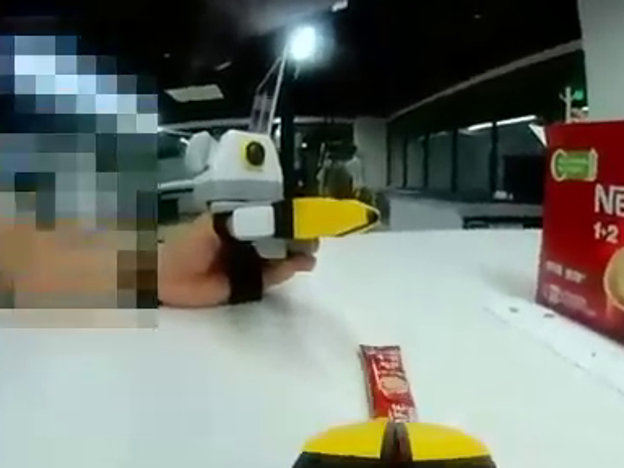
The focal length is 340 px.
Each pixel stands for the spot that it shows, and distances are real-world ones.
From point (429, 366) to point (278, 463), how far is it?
0.365 ft

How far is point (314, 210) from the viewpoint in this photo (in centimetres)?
22.0

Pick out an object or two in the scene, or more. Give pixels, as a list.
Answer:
- white tabletop (117,423)
- slim red coffee stick pouch (387,382)

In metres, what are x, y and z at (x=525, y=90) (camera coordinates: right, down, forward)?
(2.343, -1.745, 3.163)

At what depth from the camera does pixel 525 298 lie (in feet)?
0.925

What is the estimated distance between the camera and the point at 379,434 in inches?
3.53

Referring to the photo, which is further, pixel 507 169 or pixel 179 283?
pixel 507 169

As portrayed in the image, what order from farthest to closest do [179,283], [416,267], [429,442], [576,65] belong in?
[576,65]
[416,267]
[179,283]
[429,442]

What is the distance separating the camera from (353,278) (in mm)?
391

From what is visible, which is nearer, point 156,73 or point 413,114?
point 156,73

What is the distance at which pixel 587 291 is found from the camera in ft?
0.664

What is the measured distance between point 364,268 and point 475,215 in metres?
1.788

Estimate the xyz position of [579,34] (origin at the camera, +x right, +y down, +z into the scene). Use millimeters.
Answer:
(2426, -2082, 2189)

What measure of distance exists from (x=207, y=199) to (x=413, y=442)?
247mm

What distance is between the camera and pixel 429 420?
0.138 meters

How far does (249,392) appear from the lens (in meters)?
0.174

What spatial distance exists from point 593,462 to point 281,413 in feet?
0.485

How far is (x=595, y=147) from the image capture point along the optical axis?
18.8 cm
